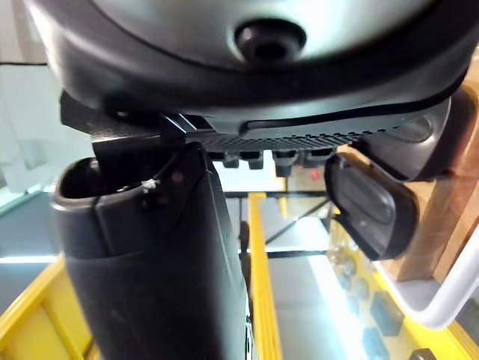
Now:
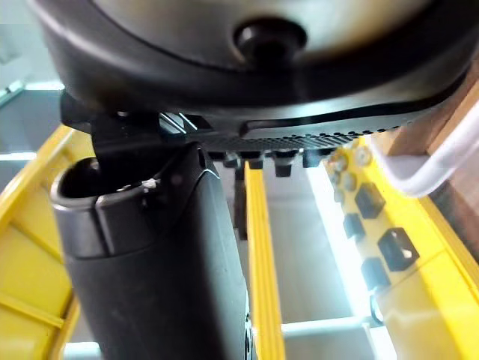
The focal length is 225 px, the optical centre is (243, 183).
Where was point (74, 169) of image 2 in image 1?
on the gripper
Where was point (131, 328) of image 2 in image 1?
on the gripper
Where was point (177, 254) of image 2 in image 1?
on the gripper
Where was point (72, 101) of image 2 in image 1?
on the gripper
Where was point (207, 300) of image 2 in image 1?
on the gripper
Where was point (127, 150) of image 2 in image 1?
on the gripper
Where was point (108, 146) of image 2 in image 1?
on the gripper
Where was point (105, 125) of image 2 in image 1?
on the gripper
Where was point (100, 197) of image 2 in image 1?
on the gripper
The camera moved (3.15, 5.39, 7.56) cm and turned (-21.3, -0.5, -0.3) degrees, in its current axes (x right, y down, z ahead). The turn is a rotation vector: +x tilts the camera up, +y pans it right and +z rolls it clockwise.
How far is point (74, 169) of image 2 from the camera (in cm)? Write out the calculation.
Same point in image 1: it moves with the camera, so can't triangulate
Depth: about 6.0 cm
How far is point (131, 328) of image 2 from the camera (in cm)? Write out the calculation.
Same point in image 1: it moves with the camera, so can't triangulate
Depth: about 5.4 cm
